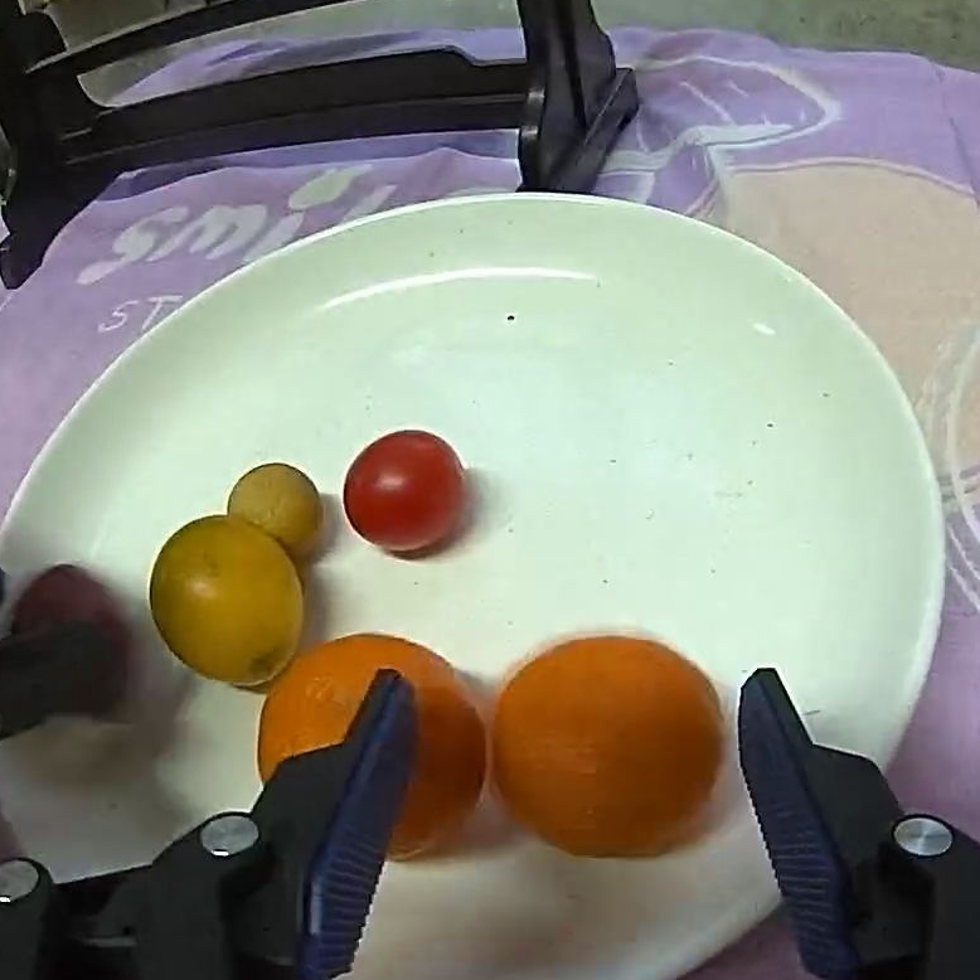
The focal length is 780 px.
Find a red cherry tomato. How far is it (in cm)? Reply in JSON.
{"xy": [404, 490], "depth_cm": 18.4}
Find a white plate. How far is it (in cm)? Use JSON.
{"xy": [640, 336], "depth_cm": 23.2}
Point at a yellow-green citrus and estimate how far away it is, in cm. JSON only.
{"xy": [224, 596], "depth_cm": 15.9}
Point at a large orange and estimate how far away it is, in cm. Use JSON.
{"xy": [606, 746], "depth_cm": 12.7}
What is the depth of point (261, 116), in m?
0.336
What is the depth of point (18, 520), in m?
0.190
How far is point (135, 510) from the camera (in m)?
0.218
